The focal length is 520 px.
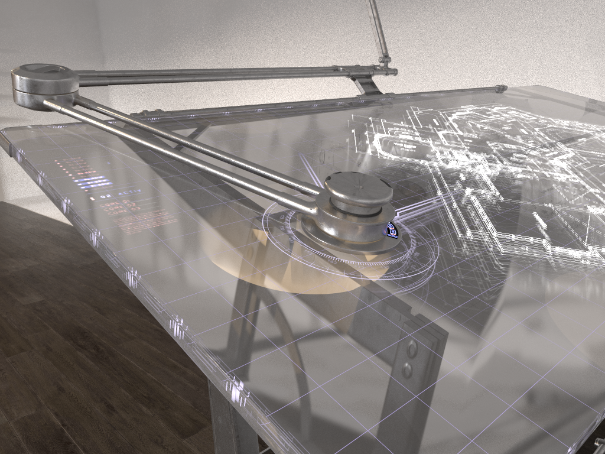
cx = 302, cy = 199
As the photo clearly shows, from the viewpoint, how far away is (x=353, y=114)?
1.31 meters

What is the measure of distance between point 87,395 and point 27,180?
5813 mm

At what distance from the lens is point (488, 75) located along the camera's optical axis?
10.4 feet

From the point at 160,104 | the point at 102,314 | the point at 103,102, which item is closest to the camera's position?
the point at 102,314

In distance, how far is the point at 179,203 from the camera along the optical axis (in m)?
0.73

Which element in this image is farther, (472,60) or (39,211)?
(39,211)

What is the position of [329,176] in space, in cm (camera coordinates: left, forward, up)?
(-4, 73, 3)

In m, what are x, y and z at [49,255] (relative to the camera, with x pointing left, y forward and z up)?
(1.78, 3.69, -0.39)

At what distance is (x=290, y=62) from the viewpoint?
4.44m

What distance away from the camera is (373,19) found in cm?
167

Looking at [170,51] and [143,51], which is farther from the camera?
[143,51]

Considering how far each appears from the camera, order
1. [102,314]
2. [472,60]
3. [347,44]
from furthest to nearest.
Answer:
[347,44] > [472,60] > [102,314]

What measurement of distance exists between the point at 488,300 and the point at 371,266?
0.14 m

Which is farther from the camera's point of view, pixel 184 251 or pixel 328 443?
pixel 184 251

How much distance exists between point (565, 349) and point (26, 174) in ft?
24.0

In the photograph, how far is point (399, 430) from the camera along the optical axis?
1.37 ft

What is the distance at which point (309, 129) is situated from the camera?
1143 millimetres

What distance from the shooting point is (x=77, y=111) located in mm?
946

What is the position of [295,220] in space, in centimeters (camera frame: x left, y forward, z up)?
(1, 73, -3)

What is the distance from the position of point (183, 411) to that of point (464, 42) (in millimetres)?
2666

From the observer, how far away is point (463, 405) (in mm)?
452

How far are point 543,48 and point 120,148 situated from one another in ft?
8.84

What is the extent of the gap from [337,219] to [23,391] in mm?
1678
